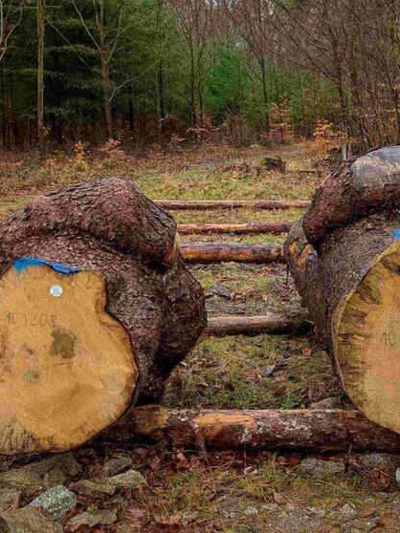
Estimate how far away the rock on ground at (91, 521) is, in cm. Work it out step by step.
Endpoints: (66, 522), (116, 513)
Physical span: about 20.4 cm
Span in the image = sqrt((116 - 66)^2 + (522 - 513)^2) = 51 px
Focal length: about 540 px
Distance = focal length * physical span / span in the image = 540 * 20.4 / 51 = 216.0 cm
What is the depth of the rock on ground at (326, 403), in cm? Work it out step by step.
Endpoints: (310, 404), (343, 404)
Physical span: about 18.4 cm
Span in the image = 343 - 310 = 33 px
Distance = focal length * physical span / span in the image = 540 * 18.4 / 33 = 301.1 cm
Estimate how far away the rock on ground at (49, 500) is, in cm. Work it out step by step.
Endpoints: (28, 505), (77, 498)
Physical span: about 20.7 cm
Span in the image = sqrt((77 - 28)^2 + (505 - 498)^2) = 49 px
Distance = focal length * physical span / span in the image = 540 * 20.7 / 49 = 228.1 cm
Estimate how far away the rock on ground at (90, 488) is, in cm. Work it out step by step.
Endpoints: (71, 487), (115, 487)
Physical span: about 19.1 cm
Span in the image = 115 - 71 = 44 px
Distance = focal length * physical span / span in the image = 540 * 19.1 / 44 = 234.4 cm
